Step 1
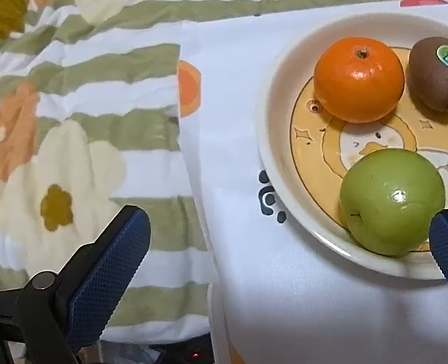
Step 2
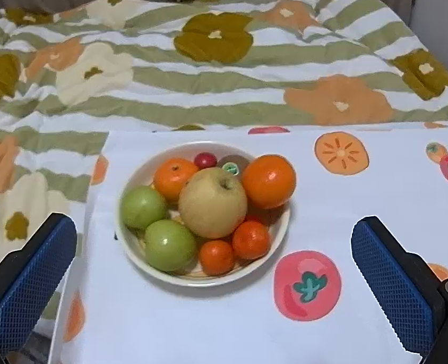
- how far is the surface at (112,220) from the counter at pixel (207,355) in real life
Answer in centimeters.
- Roughly 20 cm.
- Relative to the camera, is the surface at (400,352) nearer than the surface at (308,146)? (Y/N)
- Y.
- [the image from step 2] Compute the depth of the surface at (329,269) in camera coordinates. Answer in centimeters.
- Roughly 35 cm.
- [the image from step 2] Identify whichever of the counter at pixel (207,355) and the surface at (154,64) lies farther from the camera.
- The surface at (154,64).
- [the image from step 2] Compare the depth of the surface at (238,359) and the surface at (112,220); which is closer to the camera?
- The surface at (238,359).
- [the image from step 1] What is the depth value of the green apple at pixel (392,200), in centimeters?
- Roughly 14 cm.
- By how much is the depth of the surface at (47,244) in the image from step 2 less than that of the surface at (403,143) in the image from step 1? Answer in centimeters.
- 10 cm.
